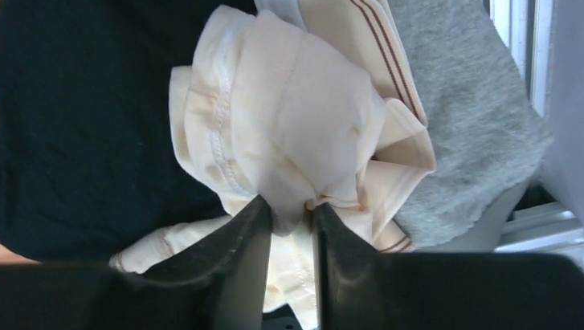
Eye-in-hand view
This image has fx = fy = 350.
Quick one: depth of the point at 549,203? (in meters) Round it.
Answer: Somewhere near 0.25 meters.
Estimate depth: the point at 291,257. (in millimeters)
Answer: The camera is 149 millimeters from the point at 291,257.
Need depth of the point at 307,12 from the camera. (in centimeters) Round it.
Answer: I'd say 13 centimeters.
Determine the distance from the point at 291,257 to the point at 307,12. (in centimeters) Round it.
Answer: They're about 10 centimeters apart.
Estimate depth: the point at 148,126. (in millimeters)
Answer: Roughly 157 millimeters from the viewpoint.
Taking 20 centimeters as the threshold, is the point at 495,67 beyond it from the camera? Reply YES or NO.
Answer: NO.
